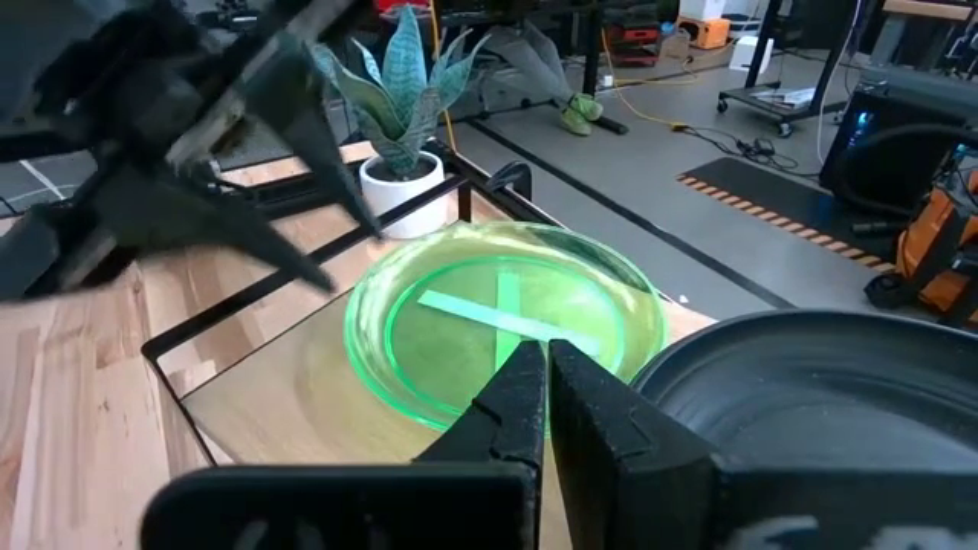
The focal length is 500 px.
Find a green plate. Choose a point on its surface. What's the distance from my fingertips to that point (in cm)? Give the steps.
Where the fingertips would meet: pixel (547, 360), depth ≈ 10.9 cm
Green plate: pixel (491, 284), depth ≈ 28.0 cm
Forward = object depth - fingertip depth = 28.0 - 10.9 = 17.1 cm
Right of the fingertips ≈ -1.5 cm
Down from the fingertips ≈ -1.3 cm
Total distance = √(forward² + right² + down²) = √(17.1² + (-1.5)² + (-1.3)²) = 17.2 cm
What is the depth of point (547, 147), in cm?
304.9
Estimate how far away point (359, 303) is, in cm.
25.4
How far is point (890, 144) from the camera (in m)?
2.21
